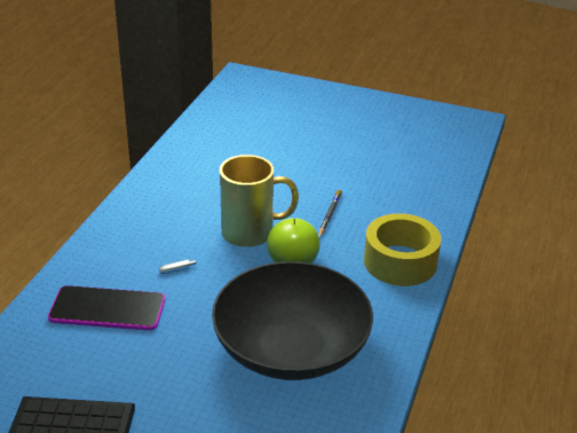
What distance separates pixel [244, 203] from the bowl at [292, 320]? 0.19 m.
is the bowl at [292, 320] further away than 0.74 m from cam Yep.
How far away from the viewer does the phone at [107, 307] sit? 1.21 m.
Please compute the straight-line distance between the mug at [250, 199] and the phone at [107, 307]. 0.24 m.
